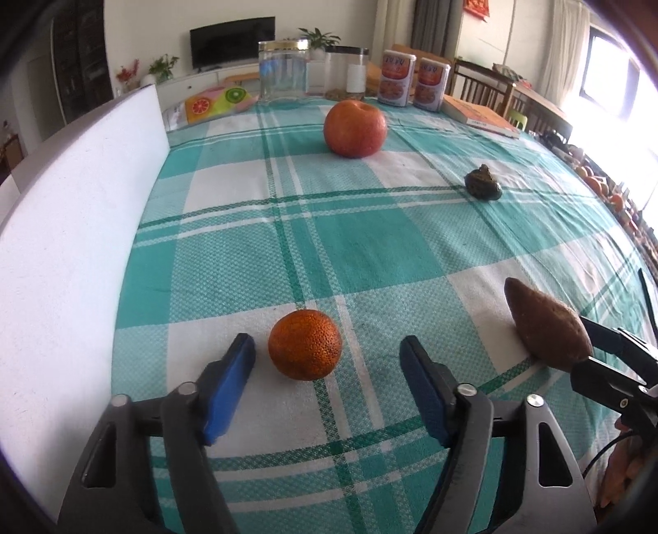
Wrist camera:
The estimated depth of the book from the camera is 16 in.
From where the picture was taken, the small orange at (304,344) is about 4 in away.
